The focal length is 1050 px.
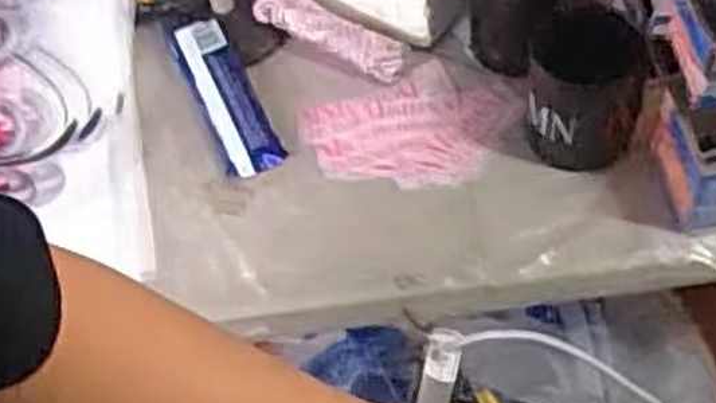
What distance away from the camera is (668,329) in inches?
40.03

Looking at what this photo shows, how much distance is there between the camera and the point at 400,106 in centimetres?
86.8

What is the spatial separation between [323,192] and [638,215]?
24.6 centimetres

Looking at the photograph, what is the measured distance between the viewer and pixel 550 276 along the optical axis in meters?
0.776

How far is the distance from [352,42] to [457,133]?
120 mm

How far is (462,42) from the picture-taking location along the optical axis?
2.943ft

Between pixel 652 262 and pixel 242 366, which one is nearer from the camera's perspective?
pixel 242 366

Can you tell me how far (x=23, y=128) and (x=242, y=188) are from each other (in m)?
0.203

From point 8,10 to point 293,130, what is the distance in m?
0.298

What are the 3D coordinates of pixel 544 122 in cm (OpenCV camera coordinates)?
(14.2, -6.0, 79.4)

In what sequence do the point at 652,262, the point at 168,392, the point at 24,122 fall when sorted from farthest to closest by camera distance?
the point at 24,122
the point at 652,262
the point at 168,392

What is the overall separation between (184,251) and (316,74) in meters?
0.205

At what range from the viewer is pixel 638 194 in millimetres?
809

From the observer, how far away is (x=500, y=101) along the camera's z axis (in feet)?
2.770

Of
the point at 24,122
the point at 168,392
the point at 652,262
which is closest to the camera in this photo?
the point at 168,392

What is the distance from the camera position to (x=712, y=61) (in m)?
0.664

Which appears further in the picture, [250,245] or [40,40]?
[40,40]

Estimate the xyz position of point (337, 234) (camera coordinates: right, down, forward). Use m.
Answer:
(-0.015, 0.025, 0.792)

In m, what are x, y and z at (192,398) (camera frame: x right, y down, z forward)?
(-0.073, 0.087, 0.469)

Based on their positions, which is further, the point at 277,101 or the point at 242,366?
the point at 277,101

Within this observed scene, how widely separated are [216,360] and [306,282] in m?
0.305

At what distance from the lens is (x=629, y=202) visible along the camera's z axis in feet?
2.667

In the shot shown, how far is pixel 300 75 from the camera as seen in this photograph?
0.906 metres
